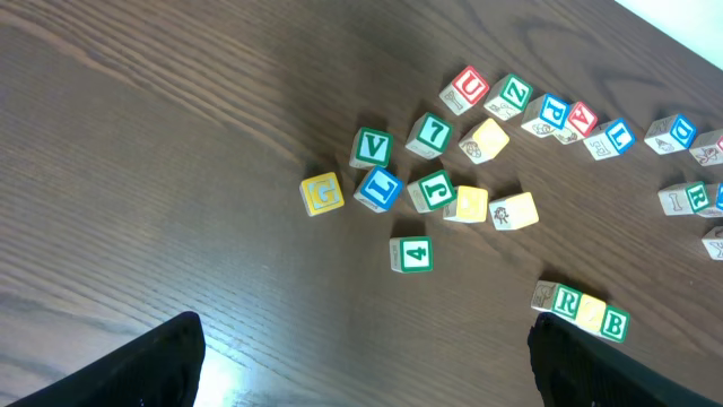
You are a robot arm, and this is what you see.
Could you work out how far sideways the hand has to go to line up with the yellow cube at (320, 188)? Measure in cm. Leave out the unit. Positive means right.
-3.7
Could you work out how far sideways the hand has to go to line up with the blue-lettered cube at (377, 192)? Measure in cm. Leave out the unit. Use signs: + is right.
1.2
Could you work out how far sideways the hand has to go to line up with the block at (486, 140)? Measure in cm. Leave out the unit. Count right as positive.
11.7
The yellow cube at (320, 188): still ahead of the fingertips after they advance 10 centimeters in the direction they face? Return a boolean.
True
Project the fingertip-to-blue-lettered cube at (377, 192) vector onto the approach axis: how long is it? Measure in cm. Leave out the unit.
22.3
